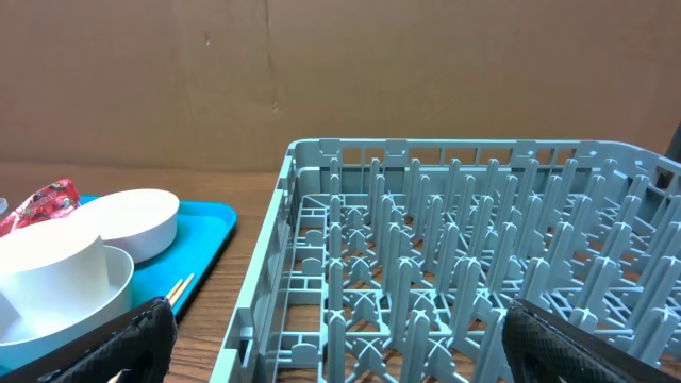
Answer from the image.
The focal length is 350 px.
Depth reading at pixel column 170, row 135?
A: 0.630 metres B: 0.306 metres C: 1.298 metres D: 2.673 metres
A
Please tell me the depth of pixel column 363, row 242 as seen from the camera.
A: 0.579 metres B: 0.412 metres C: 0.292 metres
B
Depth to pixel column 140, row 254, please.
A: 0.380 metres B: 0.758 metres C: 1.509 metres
A
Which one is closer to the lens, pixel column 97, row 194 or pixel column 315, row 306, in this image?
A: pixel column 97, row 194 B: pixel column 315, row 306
B
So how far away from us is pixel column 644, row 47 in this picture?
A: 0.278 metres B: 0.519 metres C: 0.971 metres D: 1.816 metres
B
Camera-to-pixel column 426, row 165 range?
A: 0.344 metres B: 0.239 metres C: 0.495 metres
C
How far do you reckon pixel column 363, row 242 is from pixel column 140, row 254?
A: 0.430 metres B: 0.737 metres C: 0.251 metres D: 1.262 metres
C
